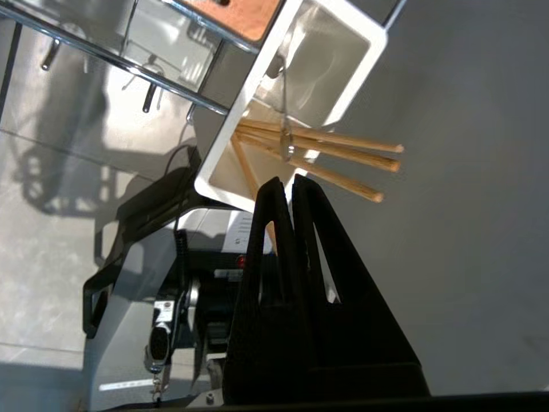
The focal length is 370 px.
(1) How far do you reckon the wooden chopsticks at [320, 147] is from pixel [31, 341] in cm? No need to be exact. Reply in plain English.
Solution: roughly 111 cm
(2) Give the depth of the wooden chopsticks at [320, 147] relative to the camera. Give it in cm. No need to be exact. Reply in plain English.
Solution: The depth is 27 cm.
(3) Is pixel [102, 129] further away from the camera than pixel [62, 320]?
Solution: No
